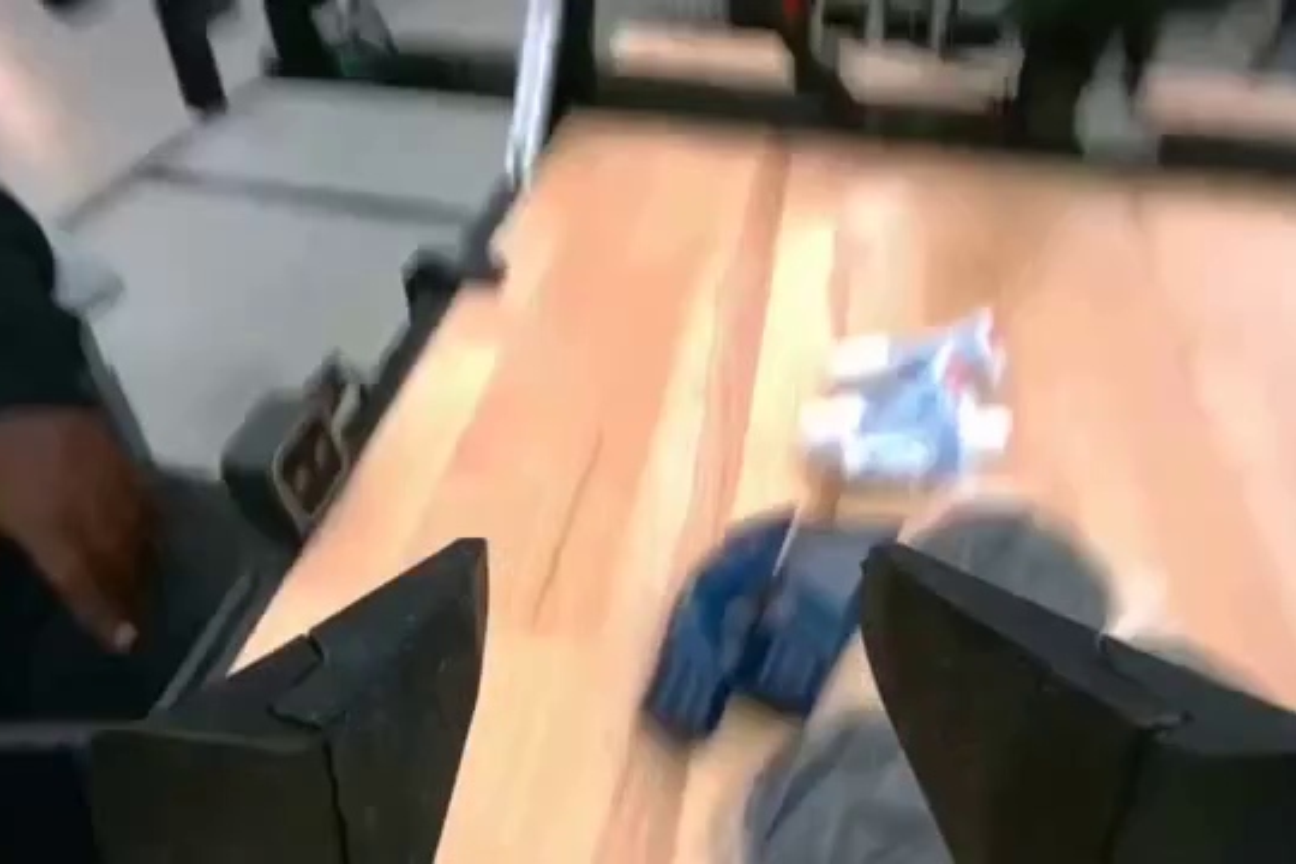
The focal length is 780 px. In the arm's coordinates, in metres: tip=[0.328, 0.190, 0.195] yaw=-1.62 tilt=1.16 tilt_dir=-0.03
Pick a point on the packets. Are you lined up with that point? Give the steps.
Packets: pixel (769, 627)
Where the gripper would land if it went straight down: below the image
Offset right in the image ≈ 0.047 m
Offset up in the image ≈ 0.093 m
Image right, in the arm's axes = (cos(yaw), sin(yaw)) = (cos(-1.62), sin(-1.62)) = (-0.049, -0.999)
Image up, in the arm's axes = (-sin(yaw), cos(yaw)) = (0.999, -0.049)
Move = offset right · image right + offset up · image up = 0.047 · (-0.049, -0.999) + 0.093 · (0.999, -0.049) = (0.091, -0.052) m
New position = tip + move = (0.328, 0.190) + (0.091, -0.052) = (0.419, 0.138) m
Distance to move = √(0.091² + (-0.052)²) = 0.105 m
Lined up (within 0.02 m)? 0.105 ≥ 0.02, so no
